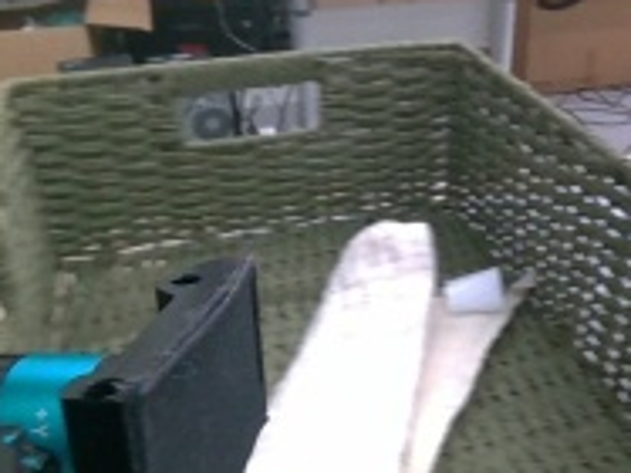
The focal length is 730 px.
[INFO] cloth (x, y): 349,403
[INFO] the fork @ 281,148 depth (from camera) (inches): Fork not found
